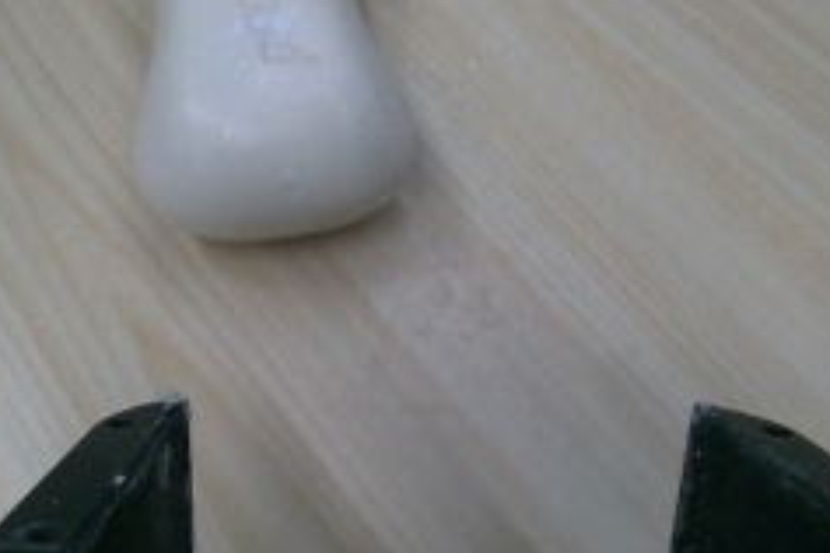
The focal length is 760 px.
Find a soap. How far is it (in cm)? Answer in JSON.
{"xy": [271, 113], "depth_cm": 12.9}
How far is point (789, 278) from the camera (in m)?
0.154
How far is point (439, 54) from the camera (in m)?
0.169
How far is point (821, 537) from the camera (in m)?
0.072
